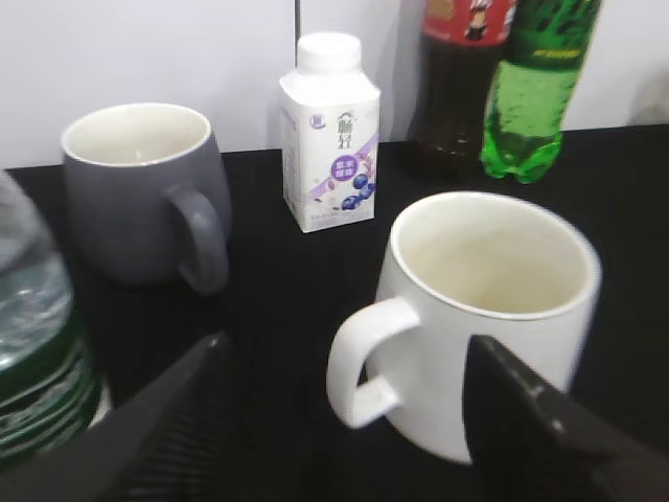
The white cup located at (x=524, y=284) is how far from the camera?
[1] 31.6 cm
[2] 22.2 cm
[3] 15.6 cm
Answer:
2
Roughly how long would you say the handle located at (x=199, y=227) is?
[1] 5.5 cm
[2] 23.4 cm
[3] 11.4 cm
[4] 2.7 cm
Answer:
1
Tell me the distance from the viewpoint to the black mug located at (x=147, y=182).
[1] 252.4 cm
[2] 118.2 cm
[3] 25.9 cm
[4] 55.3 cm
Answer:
3
